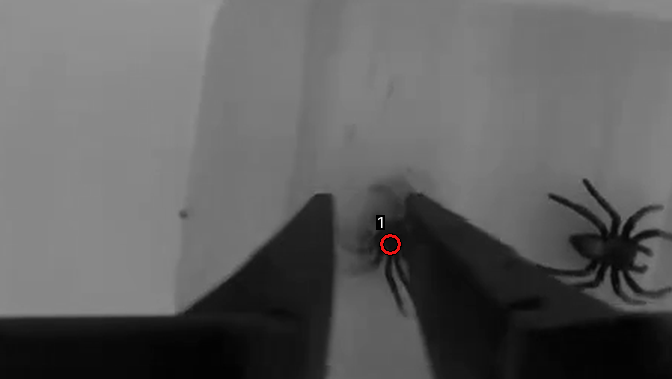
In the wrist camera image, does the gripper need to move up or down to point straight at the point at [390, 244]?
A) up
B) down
B)
